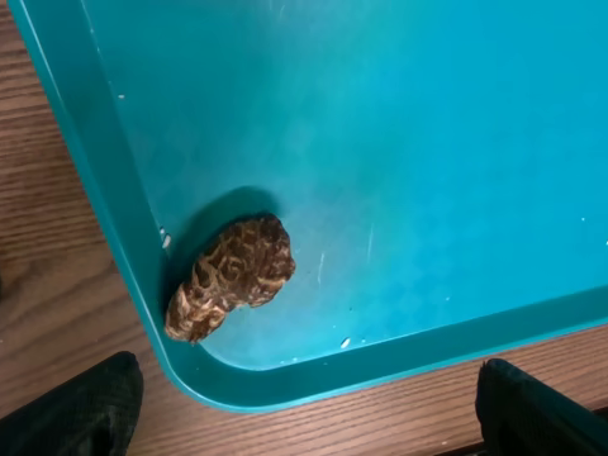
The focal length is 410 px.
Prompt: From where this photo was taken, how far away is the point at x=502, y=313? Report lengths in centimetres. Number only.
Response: 23.0

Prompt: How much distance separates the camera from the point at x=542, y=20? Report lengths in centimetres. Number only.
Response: 16.6

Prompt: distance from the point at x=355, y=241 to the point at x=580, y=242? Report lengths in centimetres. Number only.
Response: 12.8

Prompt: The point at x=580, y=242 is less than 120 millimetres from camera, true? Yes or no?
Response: no

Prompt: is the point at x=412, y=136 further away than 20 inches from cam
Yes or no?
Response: no

